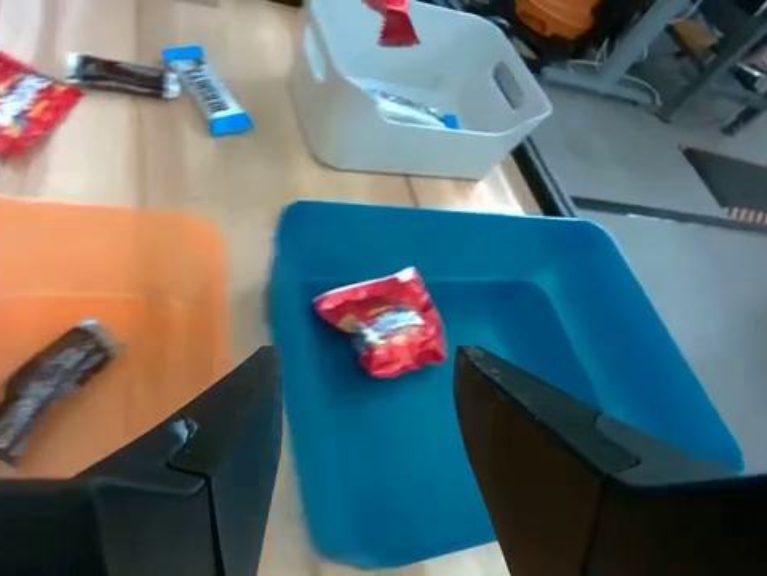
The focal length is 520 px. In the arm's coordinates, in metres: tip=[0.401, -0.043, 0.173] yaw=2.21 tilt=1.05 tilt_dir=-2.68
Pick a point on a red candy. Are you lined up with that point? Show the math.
Red candy: at (379, 309)
Where the gripper would land if lowered straight down: (242, 547)
Error right in the image ≈ 0.068 m
Error up in the image ≈ 0.139 m
Image right, in the arm's axes = (cos(yaw), sin(yaw)) = (cos(2.21), sin(2.21)) = (-0.597, 0.803)
Image up, in the arm's axes = (-sin(yaw), cos(yaw)) = (-0.803, -0.597)
Move = error right × image right + error up × image up = 0.068 × (-0.597, 0.803) + 0.139 × (-0.803, -0.597) = (-0.152, -0.028) m
New position = tip + move = (0.401, -0.043) + (-0.152, -0.028) = (0.249, -0.071) m
Length of the move = √((-0.152)² + (-0.028)²) = 0.155 m
Lined up (within 0.02 m)? 0.155 ≥ 0.02, so no
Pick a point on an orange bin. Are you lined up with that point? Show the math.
Orange bin: at (21, 266)
Where the gripper would land if lowered straight down: (242, 547)
Error right in the image ≈ -0.130 m
Error up in the image ≈ 0.114 m
Image right, in the arm's axes = (cos(yaw), sin(yaw)) = (cos(2.21), sin(2.21)) = (-0.597, 0.803)
Image up, in the arm's axes = (-sin(yaw), cos(yaw)) = (-0.803, -0.597)
Move = error right × image right + error up × image up = -0.130 × (-0.597, 0.803) + 0.114 × (-0.803, -0.597) = (-0.014, -0.172) m
New position = tip + move = (0.401, -0.043) + (-0.014, -0.172) = (0.387, -0.215) m
Length of the move = √((-0.014)² + (-0.172)²) = 0.173 m
Lined up (within 0.02 m)? 0.173 ≥ 0.02, so no
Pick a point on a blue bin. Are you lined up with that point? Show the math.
Blue bin: at (539, 296)
Where the gripper would land if lowered straight down: (242, 547)
Error right in the image ≈ 0.212 m
Error up in the image ≈ 0.194 m
Image right, in the arm's axes = (cos(yaw), sin(yaw)) = (cos(2.21), sin(2.21)) = (-0.597, 0.803)
Image up, in the arm's axes = (-sin(yaw), cos(yaw)) = (-0.803, -0.597)
Move = error right × image right + error up × image up = 0.212 × (-0.597, 0.803) + 0.194 × (-0.803, -0.597) = (-0.282, 0.054) m
New position = tip + move = (0.401, -0.043) + (-0.282, 0.054) = (0.119, 0.011) m
Length of the move = √((-0.282)² + 0.054²) = 0.287 m
Lined up (within 0.02 m)? 0.287 ≥ 0.02, so no
